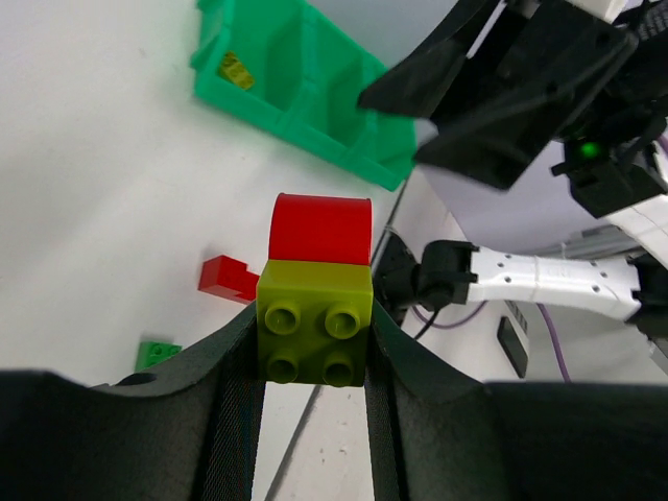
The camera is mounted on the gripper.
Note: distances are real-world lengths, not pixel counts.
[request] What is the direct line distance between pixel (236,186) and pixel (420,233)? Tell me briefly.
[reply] distance from pixel (236,186) to pixel (420,233) is roughly 39.7 cm
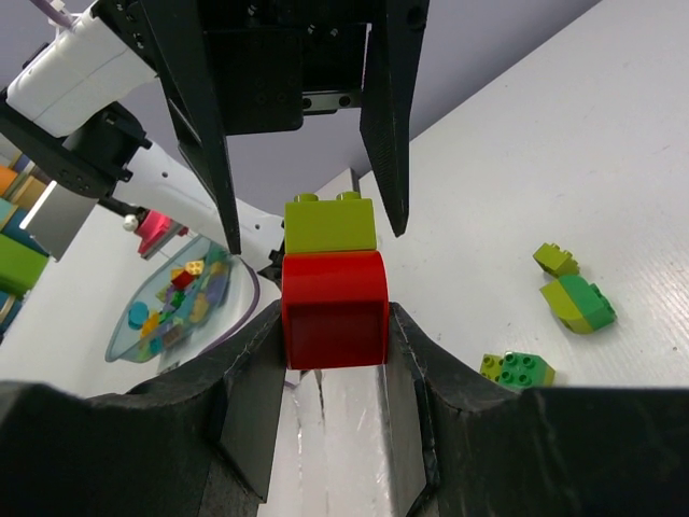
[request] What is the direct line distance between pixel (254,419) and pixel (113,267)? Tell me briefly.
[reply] distance from pixel (254,419) to pixel (113,267) is roughly 172.0 cm
